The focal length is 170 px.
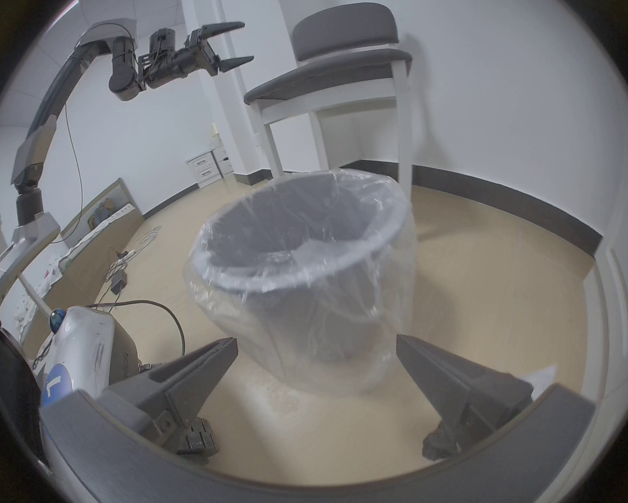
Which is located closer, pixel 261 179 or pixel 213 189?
pixel 261 179

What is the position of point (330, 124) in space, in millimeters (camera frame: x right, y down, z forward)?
(72, -563, 669)

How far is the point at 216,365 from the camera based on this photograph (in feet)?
0.21

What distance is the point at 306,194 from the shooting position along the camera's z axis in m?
0.28

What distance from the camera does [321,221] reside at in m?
0.29

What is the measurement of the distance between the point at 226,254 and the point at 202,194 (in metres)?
2.15

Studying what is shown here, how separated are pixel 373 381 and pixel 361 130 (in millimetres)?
991

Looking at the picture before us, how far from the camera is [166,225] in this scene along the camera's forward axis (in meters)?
1.26

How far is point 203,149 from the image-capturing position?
2.10 m

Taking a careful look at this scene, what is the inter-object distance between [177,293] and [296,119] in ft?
2.91

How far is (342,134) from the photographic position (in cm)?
74.0

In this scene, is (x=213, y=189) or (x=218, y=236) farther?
(x=213, y=189)

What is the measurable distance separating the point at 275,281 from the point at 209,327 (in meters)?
0.39

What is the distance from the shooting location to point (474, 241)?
38.1 centimetres

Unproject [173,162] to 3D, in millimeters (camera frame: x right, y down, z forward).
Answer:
(-2048, -1308, 1930)

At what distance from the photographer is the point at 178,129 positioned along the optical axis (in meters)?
1.76

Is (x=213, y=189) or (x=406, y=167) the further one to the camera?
(x=213, y=189)

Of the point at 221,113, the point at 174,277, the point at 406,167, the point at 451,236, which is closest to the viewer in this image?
the point at 406,167

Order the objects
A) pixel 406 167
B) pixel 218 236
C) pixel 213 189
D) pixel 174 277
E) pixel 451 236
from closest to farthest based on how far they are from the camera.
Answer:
pixel 218 236, pixel 406 167, pixel 451 236, pixel 174 277, pixel 213 189

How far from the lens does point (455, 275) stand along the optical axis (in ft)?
1.06

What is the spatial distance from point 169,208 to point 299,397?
265.4 centimetres

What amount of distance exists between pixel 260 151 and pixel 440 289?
1.41 m

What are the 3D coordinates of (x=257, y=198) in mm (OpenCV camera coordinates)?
(-92, -87, 268)
